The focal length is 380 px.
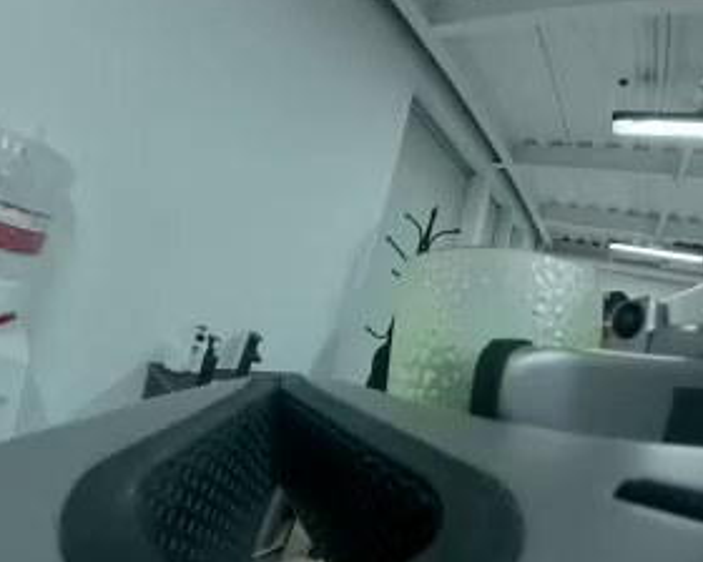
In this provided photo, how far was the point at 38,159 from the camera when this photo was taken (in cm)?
61.8

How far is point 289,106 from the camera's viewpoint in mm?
1472

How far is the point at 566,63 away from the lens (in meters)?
2.21

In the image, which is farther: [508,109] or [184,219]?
[508,109]

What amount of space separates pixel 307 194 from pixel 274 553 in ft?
5.30

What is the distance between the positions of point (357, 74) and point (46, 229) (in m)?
1.64

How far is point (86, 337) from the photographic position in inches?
40.48

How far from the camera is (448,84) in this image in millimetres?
2700

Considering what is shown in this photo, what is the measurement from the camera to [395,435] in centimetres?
8.7

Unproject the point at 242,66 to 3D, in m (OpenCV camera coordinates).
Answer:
(-0.394, -0.807, 1.232)

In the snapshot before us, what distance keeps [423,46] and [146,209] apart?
7.098 feet

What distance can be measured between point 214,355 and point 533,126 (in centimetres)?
327.2

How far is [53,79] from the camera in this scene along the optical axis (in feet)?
2.43

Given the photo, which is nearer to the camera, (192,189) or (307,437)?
(307,437)

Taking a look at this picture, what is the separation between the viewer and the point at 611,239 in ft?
16.66

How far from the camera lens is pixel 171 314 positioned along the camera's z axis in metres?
1.27

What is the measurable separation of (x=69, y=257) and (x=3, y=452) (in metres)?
1.15

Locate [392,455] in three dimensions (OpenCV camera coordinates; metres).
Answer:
(0.009, 0.036, 0.079)

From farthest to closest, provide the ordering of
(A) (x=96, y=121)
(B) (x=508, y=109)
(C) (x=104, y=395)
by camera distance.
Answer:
(B) (x=508, y=109) → (C) (x=104, y=395) → (A) (x=96, y=121)

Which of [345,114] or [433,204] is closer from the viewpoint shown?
[345,114]

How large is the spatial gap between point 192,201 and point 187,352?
54.9 centimetres

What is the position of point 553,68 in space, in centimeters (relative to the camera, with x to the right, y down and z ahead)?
(147.4, -139.5, 230.4)

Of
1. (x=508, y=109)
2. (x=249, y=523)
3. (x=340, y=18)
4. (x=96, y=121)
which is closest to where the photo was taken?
(x=249, y=523)
